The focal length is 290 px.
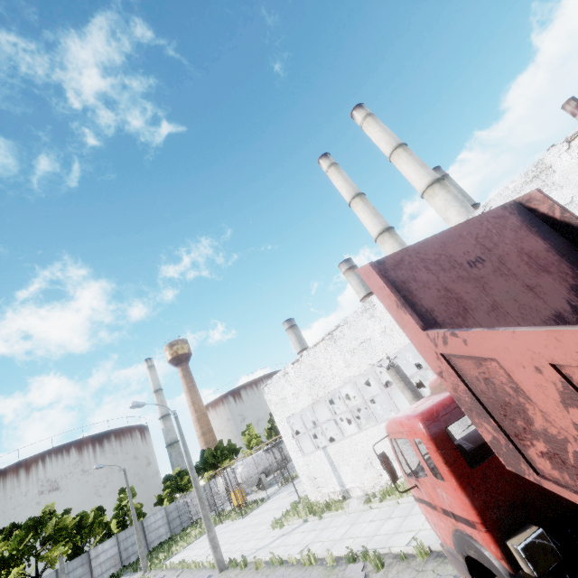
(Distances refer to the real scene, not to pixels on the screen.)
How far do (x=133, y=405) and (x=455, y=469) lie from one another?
18.9m

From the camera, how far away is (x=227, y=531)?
24469mm

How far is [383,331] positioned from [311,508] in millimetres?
12392

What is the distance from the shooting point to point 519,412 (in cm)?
245

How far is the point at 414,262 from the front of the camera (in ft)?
13.3

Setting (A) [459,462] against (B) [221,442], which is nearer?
(A) [459,462]

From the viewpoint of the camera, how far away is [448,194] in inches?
1138

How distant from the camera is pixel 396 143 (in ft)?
107

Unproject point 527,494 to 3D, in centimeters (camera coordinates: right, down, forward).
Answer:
(339, 292, 410)

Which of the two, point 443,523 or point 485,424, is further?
point 443,523

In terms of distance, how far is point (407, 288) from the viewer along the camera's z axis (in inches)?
151

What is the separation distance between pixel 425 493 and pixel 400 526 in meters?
6.94

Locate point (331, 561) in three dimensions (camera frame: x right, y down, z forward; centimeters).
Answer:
(152, 966, 1025)

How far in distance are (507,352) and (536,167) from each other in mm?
10851

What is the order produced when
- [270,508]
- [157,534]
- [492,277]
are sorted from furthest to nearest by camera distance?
[157,534] > [270,508] > [492,277]

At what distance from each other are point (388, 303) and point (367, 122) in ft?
125

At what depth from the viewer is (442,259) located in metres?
4.09

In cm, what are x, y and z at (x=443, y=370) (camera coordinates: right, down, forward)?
(168, 88, 313)

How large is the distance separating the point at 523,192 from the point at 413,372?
14.3 metres

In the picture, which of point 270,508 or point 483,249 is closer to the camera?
point 483,249

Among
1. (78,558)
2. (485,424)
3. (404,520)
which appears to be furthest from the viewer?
(78,558)

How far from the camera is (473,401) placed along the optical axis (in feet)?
9.46

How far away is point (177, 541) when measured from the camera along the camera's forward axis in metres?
31.1
